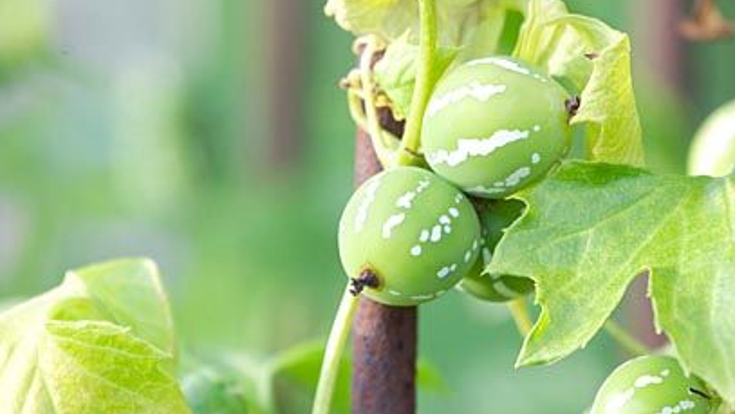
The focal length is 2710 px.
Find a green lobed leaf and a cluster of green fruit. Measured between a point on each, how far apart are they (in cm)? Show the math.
Green lobed leaf: pixel (696, 282), depth ≈ 39.0 cm
Cluster of green fruit: pixel (457, 187), depth ≈ 40.4 cm
Offset in the image plane ≈ 3.7 cm
Depth offset = 40.4 − 39.0 = 1.4 cm
Distance = √(offset in the image plane² + depth offset²) = √(3.7² + 1.4²) = 4.0 cm
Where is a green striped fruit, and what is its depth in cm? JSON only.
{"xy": [495, 125], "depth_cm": 39.5}
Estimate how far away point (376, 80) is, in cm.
42.6
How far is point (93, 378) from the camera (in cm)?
42.5
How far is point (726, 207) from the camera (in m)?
0.401
